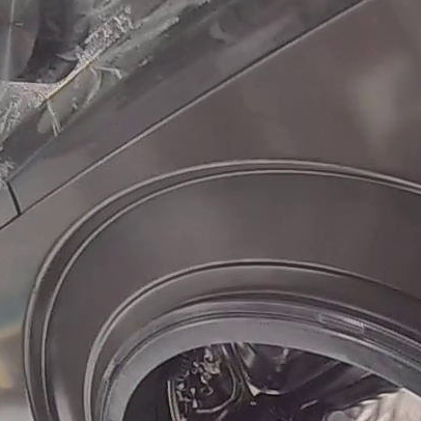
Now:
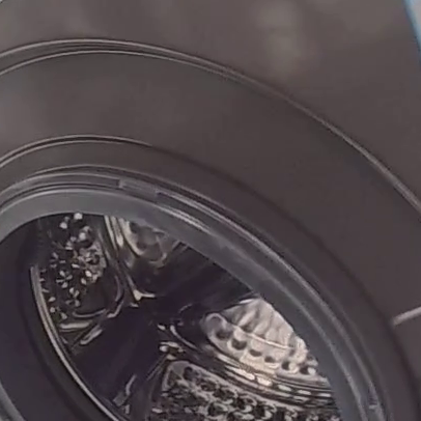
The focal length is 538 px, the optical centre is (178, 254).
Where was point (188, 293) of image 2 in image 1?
[319, 391]
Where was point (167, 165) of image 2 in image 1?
[373, 296]
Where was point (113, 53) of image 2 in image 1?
[320, 176]
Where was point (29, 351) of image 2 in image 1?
out of view
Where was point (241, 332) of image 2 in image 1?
out of view
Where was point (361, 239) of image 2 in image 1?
out of view
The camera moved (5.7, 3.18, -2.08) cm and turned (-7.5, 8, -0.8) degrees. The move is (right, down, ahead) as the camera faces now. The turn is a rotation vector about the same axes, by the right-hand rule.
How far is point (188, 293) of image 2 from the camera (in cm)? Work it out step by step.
Match in image 1: (319, 391)
Lens distortion: too large to triangulate
Depth by eye ≈ 69.2 cm
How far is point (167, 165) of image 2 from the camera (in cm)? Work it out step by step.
Match in image 1: (373, 296)
Lens distortion: too large to triangulate
Depth by eye ≈ 25.5 cm
